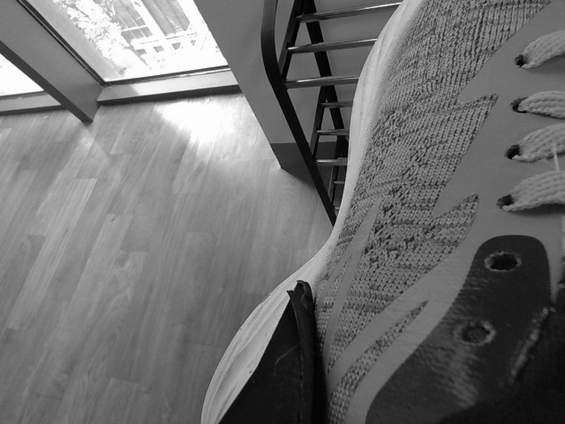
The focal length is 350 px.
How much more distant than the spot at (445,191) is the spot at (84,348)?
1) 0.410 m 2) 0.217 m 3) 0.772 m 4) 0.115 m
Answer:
3) 0.772 m
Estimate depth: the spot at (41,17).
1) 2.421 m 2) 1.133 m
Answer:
2) 1.133 m
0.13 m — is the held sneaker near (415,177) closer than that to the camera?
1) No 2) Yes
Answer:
2) Yes
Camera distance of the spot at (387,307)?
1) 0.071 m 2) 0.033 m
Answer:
1) 0.071 m
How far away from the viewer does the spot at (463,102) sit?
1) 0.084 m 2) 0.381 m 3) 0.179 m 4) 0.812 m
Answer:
1) 0.084 m
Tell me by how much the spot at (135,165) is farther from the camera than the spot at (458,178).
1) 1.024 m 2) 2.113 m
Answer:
1) 1.024 m
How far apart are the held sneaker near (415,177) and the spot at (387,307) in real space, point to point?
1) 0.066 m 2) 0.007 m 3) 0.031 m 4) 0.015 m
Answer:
3) 0.031 m
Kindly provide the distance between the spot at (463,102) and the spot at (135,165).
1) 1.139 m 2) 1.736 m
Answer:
1) 1.139 m
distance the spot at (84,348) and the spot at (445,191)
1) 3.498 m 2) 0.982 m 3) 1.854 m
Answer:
2) 0.982 m
